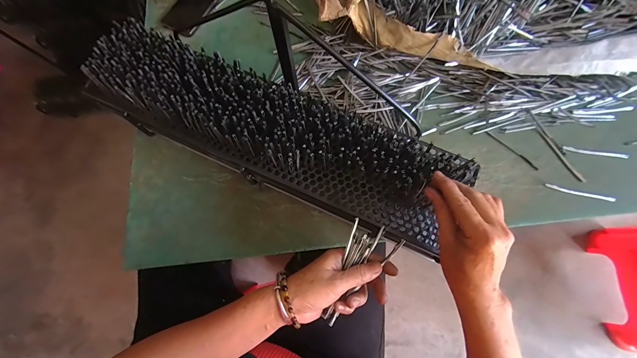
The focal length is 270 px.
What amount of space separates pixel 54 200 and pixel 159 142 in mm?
1220

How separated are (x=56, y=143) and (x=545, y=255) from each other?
2.049 metres

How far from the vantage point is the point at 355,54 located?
1.724 ft

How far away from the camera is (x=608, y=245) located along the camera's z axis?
94.9 cm

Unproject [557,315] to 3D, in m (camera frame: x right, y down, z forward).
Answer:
(0.837, 0.478, 0.950)

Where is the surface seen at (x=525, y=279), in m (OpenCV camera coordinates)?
(0.756, 0.367, 0.989)

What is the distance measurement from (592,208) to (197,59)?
0.664 m

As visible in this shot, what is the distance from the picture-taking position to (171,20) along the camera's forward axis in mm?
561

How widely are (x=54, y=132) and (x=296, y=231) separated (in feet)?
4.527

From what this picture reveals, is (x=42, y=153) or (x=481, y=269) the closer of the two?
(x=481, y=269)

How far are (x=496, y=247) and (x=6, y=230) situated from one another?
6.159 feet

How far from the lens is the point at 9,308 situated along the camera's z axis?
1043 millimetres

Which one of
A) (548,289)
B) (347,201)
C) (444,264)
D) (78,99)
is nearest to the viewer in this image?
(444,264)

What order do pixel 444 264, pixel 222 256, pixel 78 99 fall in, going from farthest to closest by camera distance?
1. pixel 78 99
2. pixel 222 256
3. pixel 444 264

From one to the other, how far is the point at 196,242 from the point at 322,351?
260mm

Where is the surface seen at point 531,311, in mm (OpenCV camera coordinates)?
(774, 479, 982)

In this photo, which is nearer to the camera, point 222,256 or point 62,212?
point 222,256

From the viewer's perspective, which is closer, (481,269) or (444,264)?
(481,269)

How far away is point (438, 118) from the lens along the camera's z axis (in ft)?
1.617

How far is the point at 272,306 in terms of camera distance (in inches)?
11.78

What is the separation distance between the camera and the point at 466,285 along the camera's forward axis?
271 mm

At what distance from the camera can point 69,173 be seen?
126.2 centimetres

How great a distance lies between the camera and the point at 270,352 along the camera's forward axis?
1.247 feet
